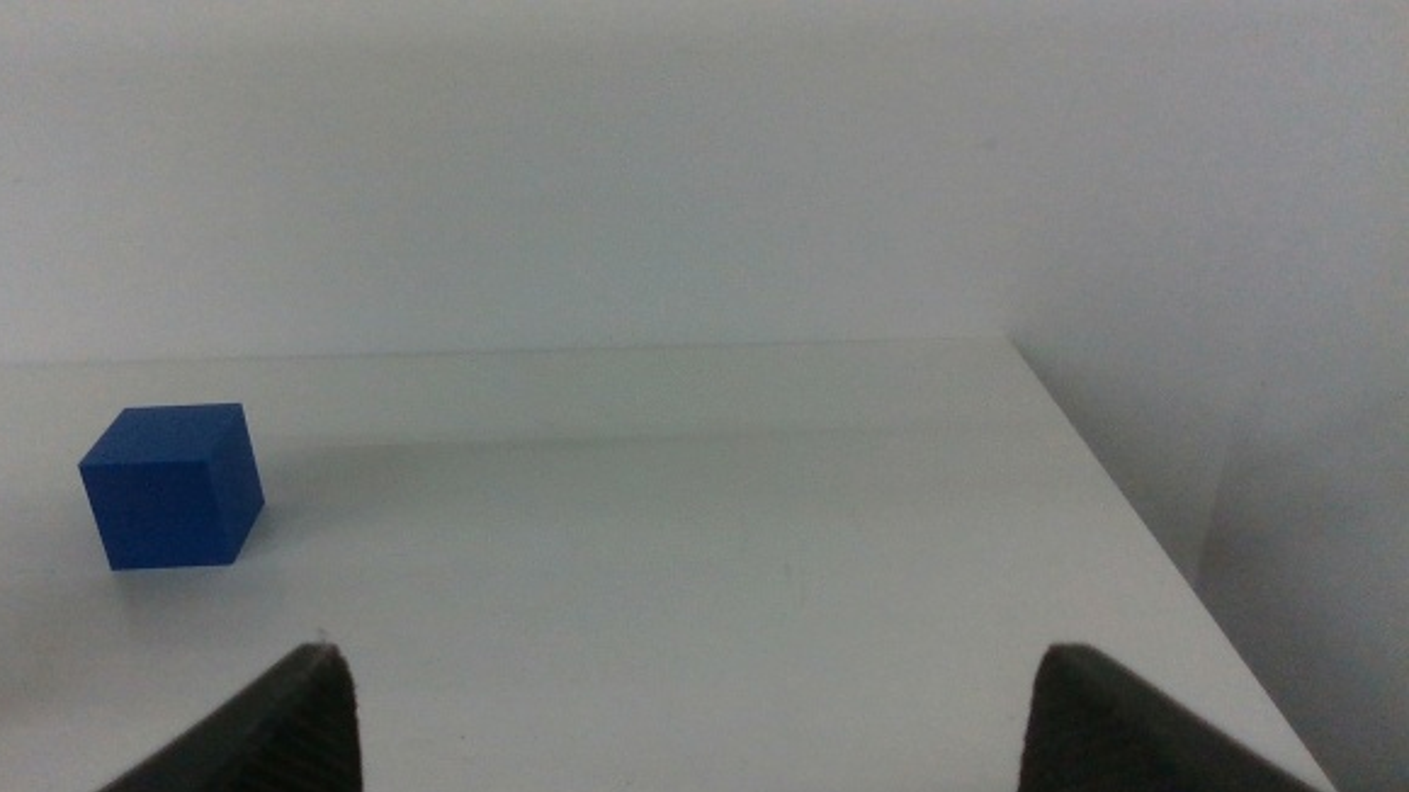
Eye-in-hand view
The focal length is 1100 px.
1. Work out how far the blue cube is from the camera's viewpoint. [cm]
About 43.8 centimetres.
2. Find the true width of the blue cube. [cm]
About 6.8 centimetres.
